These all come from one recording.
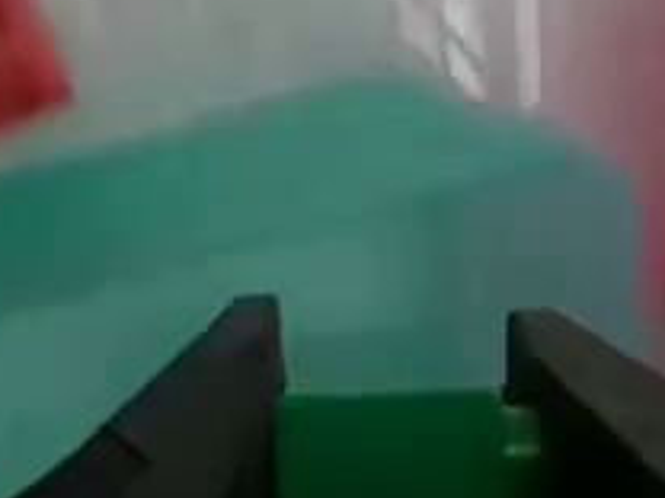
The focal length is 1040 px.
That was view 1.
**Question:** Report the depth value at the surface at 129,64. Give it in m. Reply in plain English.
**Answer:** About 0.220 metres from the camera.

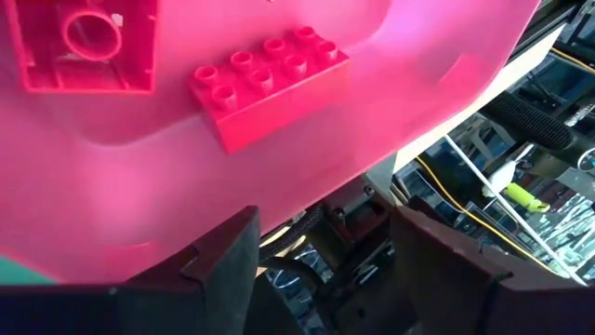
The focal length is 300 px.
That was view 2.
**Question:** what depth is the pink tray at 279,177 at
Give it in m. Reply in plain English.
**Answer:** 0.130 metres from the camera.

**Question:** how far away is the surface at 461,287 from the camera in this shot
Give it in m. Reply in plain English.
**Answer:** About 0.068 metres from the camera.

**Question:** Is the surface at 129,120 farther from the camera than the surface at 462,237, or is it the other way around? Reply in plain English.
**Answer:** The surface at 129,120 is farther.

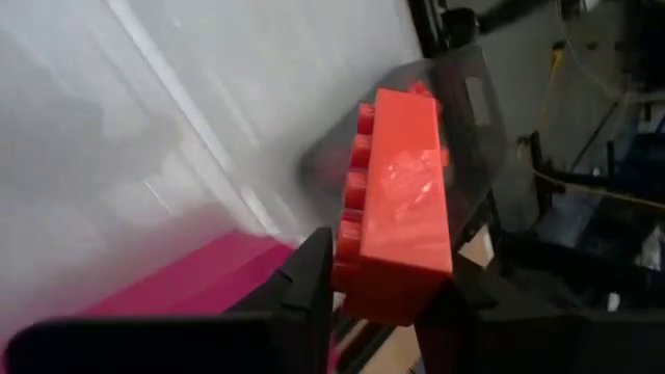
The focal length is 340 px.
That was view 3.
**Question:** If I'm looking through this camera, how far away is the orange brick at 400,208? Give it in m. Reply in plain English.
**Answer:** Estimated at 0.076 metres.

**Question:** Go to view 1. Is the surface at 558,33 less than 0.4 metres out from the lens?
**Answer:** Yes.

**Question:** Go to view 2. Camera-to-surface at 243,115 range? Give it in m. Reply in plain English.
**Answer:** Its depth is about 0.109 metres.

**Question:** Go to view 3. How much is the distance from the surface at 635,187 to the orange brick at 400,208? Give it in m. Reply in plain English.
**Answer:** Roughly 2.575 metres.

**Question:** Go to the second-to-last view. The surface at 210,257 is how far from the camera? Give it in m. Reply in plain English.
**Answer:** Approximately 0.067 metres.

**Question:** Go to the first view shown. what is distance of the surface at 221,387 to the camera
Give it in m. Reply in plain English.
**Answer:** It's 0.082 metres away.

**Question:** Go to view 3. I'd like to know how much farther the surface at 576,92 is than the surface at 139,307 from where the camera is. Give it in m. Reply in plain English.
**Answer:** 2.469 metres farther.

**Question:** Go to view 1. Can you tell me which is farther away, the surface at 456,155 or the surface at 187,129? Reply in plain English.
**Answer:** The surface at 187,129, it's more distant.

